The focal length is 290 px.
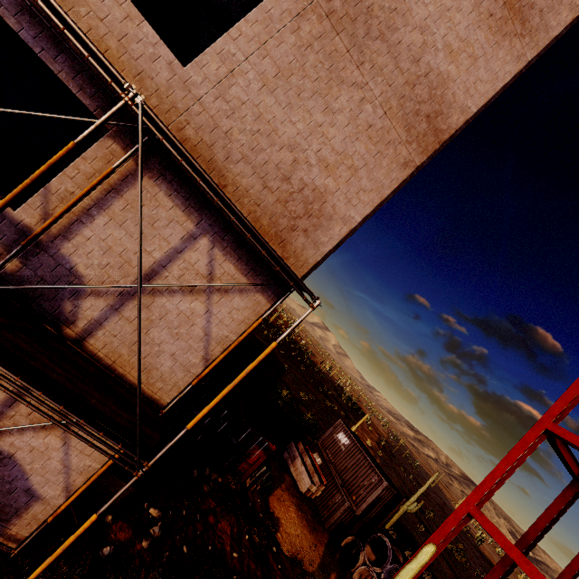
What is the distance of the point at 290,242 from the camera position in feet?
21.4

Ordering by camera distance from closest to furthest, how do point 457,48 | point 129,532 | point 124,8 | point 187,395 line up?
point 124,8, point 457,48, point 129,532, point 187,395

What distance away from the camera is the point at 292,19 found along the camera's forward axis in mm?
5715

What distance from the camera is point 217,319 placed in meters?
6.39

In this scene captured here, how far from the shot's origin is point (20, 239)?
5215mm

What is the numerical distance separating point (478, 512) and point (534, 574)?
1.84m

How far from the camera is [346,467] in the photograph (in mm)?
19906

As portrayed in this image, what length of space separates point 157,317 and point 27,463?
394 centimetres

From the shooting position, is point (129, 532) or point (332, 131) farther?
point (129, 532)

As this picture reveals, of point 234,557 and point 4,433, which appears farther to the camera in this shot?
point 234,557

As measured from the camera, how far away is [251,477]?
15305 millimetres

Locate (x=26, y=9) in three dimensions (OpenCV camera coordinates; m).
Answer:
(-4.26, -4.54, 4.69)

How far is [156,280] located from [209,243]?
131 centimetres

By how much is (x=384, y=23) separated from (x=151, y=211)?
6.33m

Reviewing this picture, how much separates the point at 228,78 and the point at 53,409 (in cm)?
643

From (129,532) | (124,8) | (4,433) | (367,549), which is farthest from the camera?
(367,549)

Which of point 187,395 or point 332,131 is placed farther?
point 187,395

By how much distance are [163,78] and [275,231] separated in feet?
11.3

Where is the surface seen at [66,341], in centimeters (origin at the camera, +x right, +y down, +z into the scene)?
(-422, 98, 548)

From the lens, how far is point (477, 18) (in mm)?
6703

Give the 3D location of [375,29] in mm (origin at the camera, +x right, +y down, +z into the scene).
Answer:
(1838, -5535, 6160)

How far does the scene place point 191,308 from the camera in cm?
621

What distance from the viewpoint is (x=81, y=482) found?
6.26 meters
